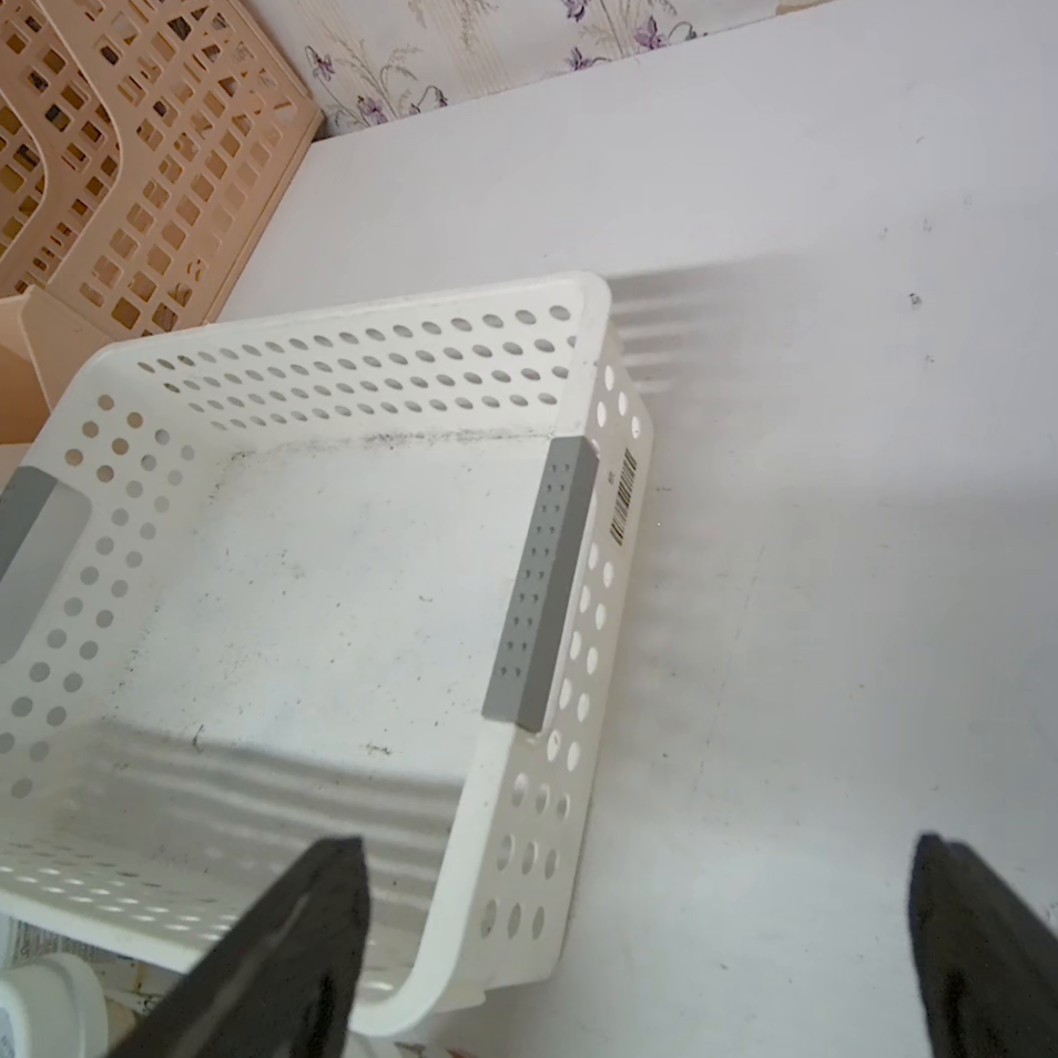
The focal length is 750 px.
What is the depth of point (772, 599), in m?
0.269
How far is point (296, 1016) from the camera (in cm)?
7.9
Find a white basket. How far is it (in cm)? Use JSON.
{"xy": [242, 619], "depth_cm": 36.2}
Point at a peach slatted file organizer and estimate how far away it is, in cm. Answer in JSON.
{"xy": [205, 97], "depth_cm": 51.8}
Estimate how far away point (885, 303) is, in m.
0.314
